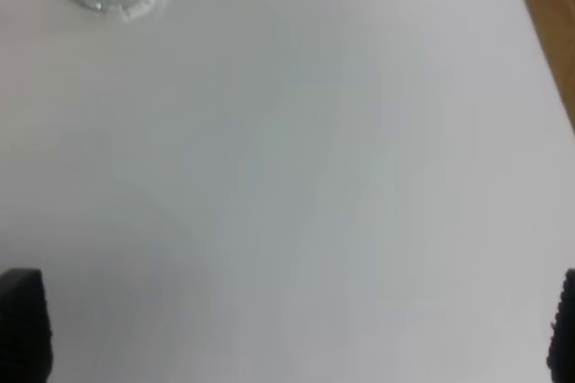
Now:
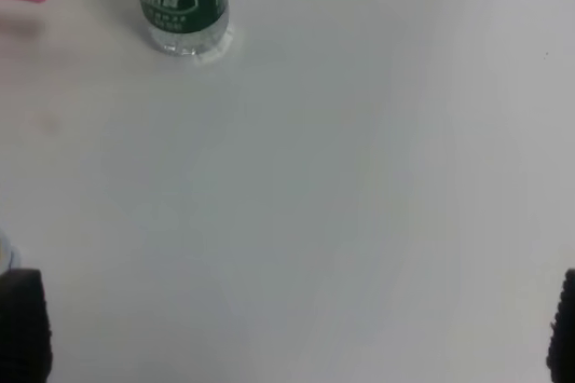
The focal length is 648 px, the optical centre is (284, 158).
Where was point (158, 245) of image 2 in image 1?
[106, 216]
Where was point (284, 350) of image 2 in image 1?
[228, 305]
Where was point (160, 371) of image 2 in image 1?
[121, 332]
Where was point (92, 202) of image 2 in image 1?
[38, 177]
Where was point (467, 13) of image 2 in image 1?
out of view
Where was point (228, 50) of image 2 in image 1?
[154, 5]
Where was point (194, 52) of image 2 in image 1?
[121, 7]
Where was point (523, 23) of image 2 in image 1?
out of view
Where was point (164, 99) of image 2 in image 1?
[96, 64]
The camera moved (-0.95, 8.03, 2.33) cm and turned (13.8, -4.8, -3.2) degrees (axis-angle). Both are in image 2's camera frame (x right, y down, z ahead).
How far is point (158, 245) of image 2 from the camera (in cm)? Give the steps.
Match in image 1: (106, 216)
Lens distortion: small
Corrected for the turn = (106, 216) rotated by (-13.8, 4.8, 3.2) degrees = (149, 368)
Parallax in y = 368 - 245 = 123 px
Pixels from centre = 368 - 158 = 210 px
Depth = (focal length * move down - pixels from centre * move ahead) / parallax = (648 * 8.03 - 210 * 2.33) / 123 = (5203.44 - 489.3) / 123 = 4714.14 / 123 = 38.3 cm
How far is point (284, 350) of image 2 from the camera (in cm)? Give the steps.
Match in image 1: (228, 305)
Lens distortion: small
Corrected for the turn = (228, 305) rotated by (-13.8, 4.8, 3.2) degrees = (267, 479)
Parallax in y = 479 - 350 = 129 px
Pixels from centre = 479 - 158 = 321 px
Depth = (focal length * move down - pixels from centre * move ahead) / parallax = (648 * 8.03 - 321 * 2.33) / 129 = (5203.44 - 747.93) / 129 = 4455.51 / 129 = 34.5 cm
